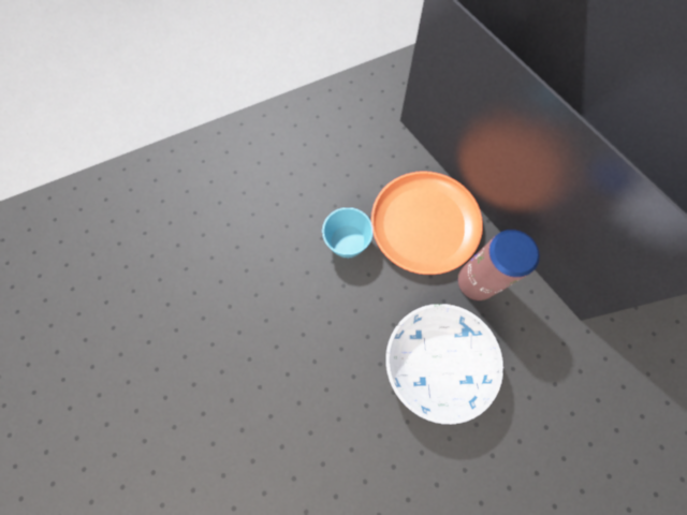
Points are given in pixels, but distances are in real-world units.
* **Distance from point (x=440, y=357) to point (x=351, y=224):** 21.6 cm
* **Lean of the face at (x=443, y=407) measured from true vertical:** 46°
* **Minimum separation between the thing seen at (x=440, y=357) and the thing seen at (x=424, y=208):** 5.1 cm
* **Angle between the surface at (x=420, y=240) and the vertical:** 90°
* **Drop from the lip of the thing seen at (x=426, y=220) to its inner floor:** 1.6 cm
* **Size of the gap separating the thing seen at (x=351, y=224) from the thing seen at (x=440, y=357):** 10.1 cm
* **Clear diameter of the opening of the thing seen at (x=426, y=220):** 14.9 cm
